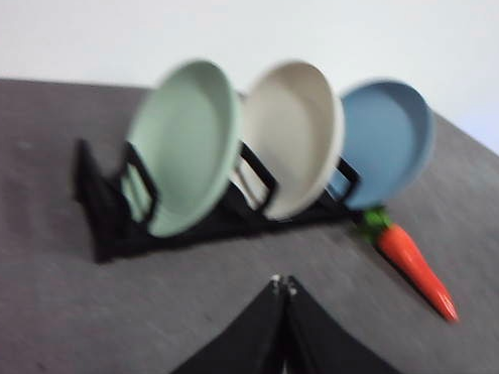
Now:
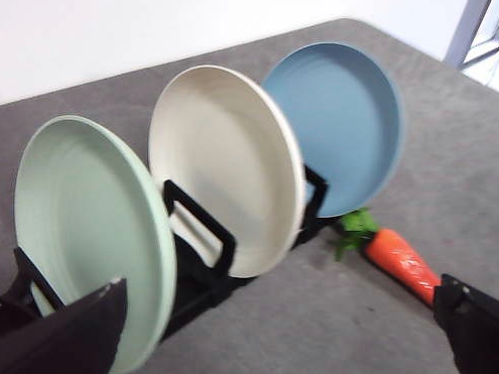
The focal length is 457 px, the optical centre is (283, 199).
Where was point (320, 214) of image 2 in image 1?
[347, 203]
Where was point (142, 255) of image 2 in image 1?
[212, 157]
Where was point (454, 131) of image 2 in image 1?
[486, 197]
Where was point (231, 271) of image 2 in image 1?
[266, 212]
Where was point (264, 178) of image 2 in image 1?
[310, 144]
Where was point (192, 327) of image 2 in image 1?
[226, 243]
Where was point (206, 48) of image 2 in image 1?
hidden
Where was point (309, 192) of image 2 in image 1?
[343, 185]
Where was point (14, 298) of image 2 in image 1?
[114, 179]
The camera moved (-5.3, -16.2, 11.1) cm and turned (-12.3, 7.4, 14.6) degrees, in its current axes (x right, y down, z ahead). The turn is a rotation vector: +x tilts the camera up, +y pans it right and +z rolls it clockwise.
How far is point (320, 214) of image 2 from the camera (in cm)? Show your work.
Same point in image 1: (347, 203)
Lens distortion: small
With the camera's turn undone = (347, 203) rotated by (12.3, -7.4, -14.6) degrees = (275, 96)
Shift in y = 96 − 214 = -118 px
Pixels from centre = 96 − 199 = -103 px
Depth = (focal length × move down − pixels from centre × move ahead) ÷ shift = (457 × (-16.2) − (-103) × 11.1) ÷ (-118) = (-7403.4 − (-1143.3)) ÷ (-118) = -6260.1 ÷ (-118) = 53.1 cm
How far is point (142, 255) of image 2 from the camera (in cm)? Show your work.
Same point in image 1: (212, 157)
Lens distortion: small
With the camera's turn undone = (212, 157) rotated by (12.3, -7.4, -14.6) degrees = (124, 81)
Shift in y = 81 − 255 = -174 px
Pixels from centre = 81 − 199 = -118 px
Depth = (focal length × move down − pixels from centre × move ahead) ÷ shift = (457 × (-16.2) − (-118) × 11.1) ÷ (-174) = (-7403.4 − (-1309.8)) ÷ (-174) = -6093.6 ÷ (-174) = 35.0 cm
